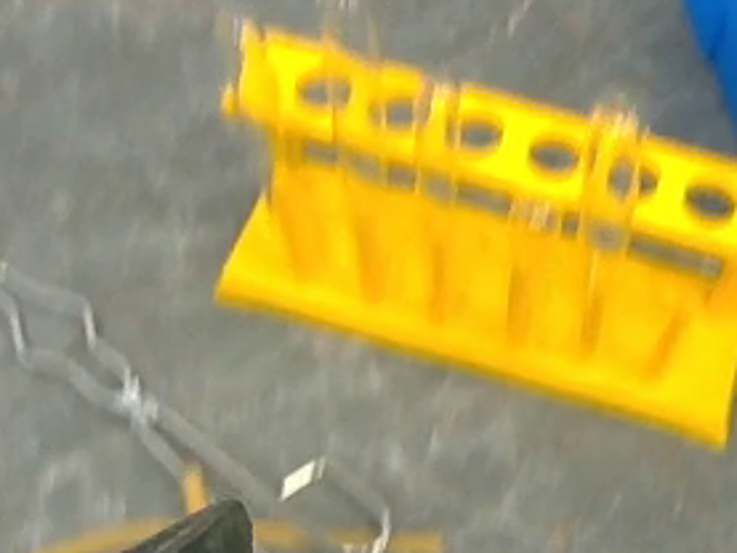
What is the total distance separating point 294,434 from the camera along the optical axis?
452 mm

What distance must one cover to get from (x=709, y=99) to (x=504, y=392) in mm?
205

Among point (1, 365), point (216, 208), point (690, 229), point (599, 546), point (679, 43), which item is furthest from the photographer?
point (679, 43)

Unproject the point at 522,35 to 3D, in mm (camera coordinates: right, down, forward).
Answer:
(83, -128, 567)

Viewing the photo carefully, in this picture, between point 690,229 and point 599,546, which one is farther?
point 599,546

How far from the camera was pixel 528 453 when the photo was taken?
44.0 centimetres

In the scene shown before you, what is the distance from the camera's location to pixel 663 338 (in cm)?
44.8

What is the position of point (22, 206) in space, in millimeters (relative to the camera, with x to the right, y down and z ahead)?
(-155, -30, 522)

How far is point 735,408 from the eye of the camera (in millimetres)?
444

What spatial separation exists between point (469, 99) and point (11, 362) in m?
0.23

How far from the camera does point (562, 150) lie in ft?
1.38

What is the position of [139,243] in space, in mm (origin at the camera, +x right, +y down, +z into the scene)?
(-102, -14, 508)

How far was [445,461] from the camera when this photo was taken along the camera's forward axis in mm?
440

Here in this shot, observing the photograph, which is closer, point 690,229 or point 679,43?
point 690,229

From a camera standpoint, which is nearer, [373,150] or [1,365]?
[373,150]

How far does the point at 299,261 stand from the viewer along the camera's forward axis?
468 mm

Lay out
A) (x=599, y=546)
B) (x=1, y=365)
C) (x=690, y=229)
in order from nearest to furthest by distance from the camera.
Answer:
(x=690, y=229) < (x=599, y=546) < (x=1, y=365)

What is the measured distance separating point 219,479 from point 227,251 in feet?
0.37

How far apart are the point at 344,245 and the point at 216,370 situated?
78mm

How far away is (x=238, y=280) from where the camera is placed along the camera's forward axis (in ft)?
1.57

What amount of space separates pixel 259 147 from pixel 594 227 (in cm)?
19.6

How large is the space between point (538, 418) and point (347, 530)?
0.10 meters

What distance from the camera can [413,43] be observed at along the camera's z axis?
567 mm
